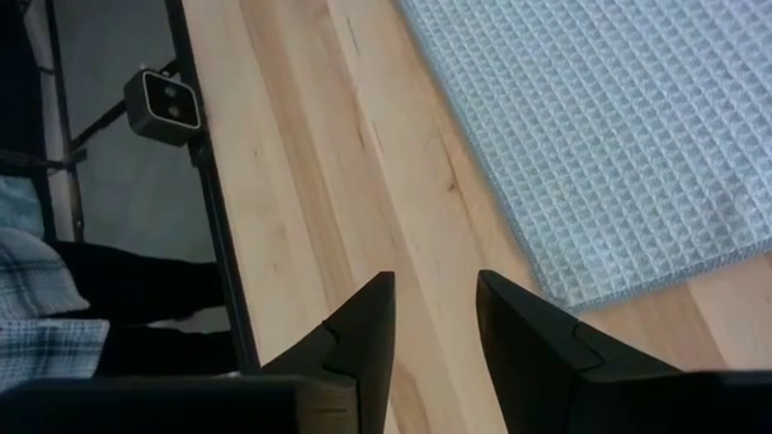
Question: How far do the fingertips need to slide left or right to match up with the waffle-textured cloth seen at <630, 99>?
Answer: Right: 10.8 centimeters

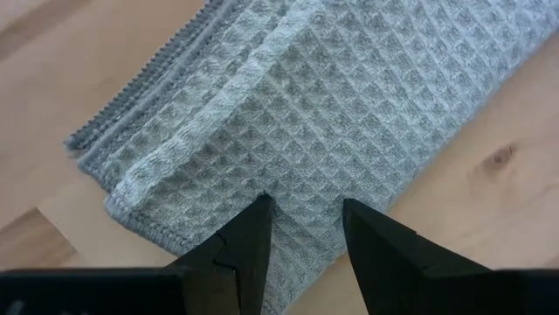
Question: How far do the fingertips need to slide left or right to match up with the waffle-textured cloth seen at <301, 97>?
Answer: Left: 0.3 centimeters

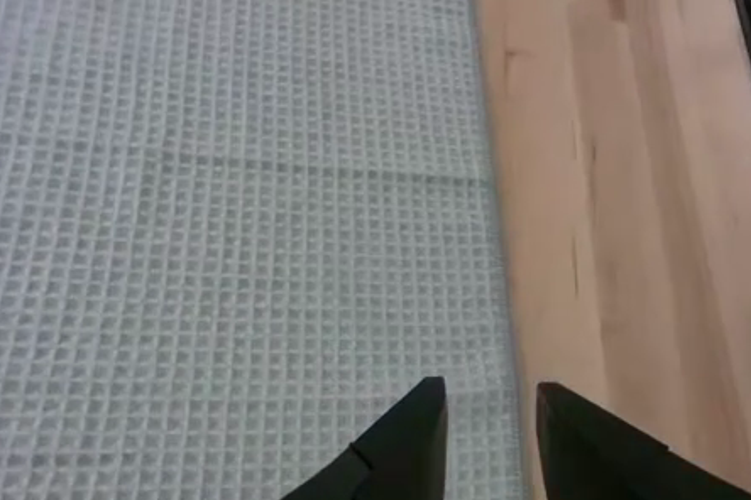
Question: How far do the fingertips need to slide left or right to match up with the waffle-textured cloth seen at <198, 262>?
Answer: Left: 11.6 centimeters

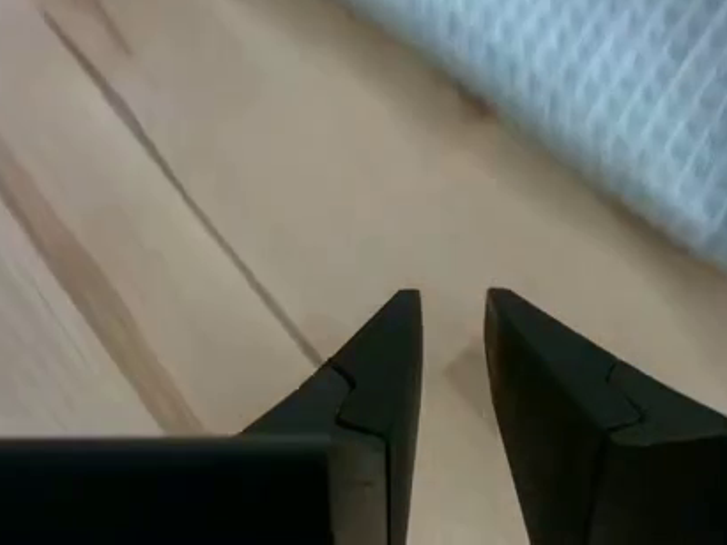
Question: How far do the fingertips need to slide left or right to match up with the waffle-textured cloth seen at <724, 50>?
Answer: Right: 6.7 centimeters

